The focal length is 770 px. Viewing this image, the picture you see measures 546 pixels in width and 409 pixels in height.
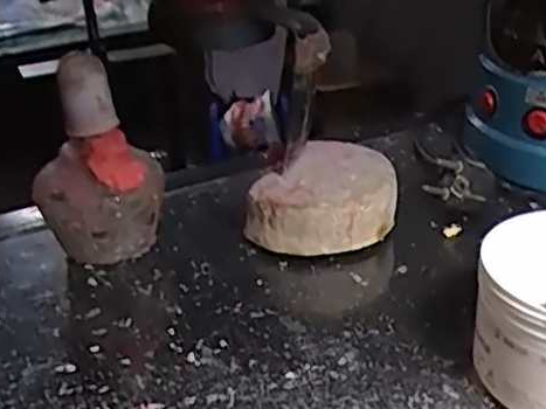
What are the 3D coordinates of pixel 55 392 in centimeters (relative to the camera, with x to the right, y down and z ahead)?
(-10.2, 8.8, 36.3)

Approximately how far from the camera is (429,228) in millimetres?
480

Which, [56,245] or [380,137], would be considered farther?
[380,137]

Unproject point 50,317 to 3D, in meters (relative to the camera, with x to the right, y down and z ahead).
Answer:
(-0.122, 0.062, 0.423)

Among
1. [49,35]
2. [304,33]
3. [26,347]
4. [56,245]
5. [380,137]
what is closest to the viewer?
[26,347]

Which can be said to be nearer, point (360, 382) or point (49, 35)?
point (360, 382)

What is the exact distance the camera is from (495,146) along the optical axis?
0.52 m

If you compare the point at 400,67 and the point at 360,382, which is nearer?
the point at 360,382

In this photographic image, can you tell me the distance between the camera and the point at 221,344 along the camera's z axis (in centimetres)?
38.6

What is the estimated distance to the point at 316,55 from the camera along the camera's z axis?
1.420 feet

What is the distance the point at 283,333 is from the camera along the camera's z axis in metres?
0.39

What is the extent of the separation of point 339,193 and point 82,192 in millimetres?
147

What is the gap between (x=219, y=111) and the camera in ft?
3.18

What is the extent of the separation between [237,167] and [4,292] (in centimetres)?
19.8

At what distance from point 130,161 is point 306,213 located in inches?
4.14

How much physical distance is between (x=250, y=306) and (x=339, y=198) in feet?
0.27

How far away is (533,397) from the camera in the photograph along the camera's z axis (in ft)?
1.04

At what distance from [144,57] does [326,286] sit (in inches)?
19.70

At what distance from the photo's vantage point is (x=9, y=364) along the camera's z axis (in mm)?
385

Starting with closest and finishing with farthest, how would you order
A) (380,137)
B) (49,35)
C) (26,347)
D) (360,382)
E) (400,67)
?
1. (360,382)
2. (26,347)
3. (380,137)
4. (400,67)
5. (49,35)

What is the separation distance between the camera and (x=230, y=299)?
1.389 ft

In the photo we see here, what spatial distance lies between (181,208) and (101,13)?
673 mm

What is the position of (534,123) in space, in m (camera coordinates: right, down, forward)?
(0.169, -0.052, 0.489)
